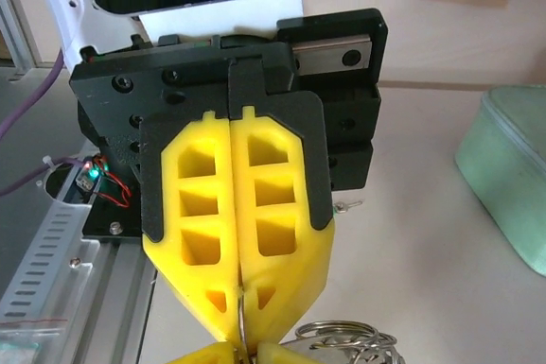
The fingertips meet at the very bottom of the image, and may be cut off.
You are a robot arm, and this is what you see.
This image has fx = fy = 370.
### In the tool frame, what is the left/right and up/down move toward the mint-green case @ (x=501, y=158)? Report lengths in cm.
It's 26.9 cm to the right and 3.7 cm down in the gripper's frame.

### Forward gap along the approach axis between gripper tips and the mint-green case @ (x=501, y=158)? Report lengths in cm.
31.3 cm.

